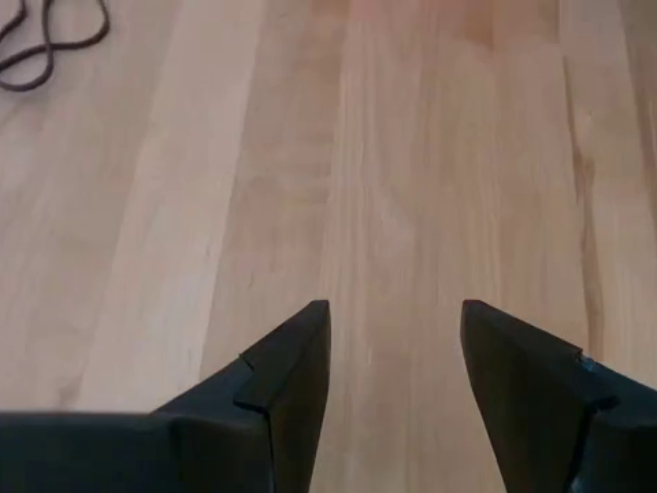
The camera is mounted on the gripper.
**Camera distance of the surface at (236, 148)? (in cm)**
About 23.0 centimeters.

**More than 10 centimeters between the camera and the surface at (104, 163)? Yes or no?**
Yes.

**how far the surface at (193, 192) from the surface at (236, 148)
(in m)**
About 0.032 meters.

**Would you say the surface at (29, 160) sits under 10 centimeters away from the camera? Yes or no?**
No.

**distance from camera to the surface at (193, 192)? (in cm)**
About 22.0 centimeters.

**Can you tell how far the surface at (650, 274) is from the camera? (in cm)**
About 23.1 centimeters.

